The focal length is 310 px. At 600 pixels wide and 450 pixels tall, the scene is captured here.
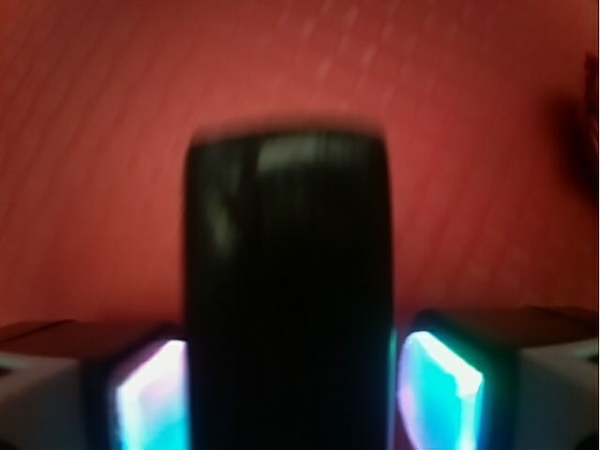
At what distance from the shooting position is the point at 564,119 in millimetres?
81

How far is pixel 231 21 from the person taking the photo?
0.268ft

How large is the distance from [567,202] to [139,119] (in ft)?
0.396

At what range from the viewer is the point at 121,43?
0.081 meters

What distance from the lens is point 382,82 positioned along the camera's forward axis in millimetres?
81

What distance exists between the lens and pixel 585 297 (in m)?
0.079

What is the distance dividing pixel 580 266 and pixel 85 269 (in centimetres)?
13.6

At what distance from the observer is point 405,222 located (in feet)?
0.263

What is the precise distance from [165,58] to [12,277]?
7.3cm

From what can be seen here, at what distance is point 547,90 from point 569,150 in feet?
0.061

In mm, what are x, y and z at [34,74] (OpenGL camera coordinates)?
(-72, 45, -81)

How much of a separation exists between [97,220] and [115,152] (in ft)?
0.062

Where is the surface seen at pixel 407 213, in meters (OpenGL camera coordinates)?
(0.032, 0.004, -0.080)

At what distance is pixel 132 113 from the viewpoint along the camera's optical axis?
0.265 ft

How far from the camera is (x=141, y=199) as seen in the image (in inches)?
3.15

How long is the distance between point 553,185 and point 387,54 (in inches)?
2.32

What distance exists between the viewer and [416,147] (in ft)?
0.265

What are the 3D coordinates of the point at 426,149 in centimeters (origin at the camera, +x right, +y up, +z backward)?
(3.7, 2.1, -8.1)
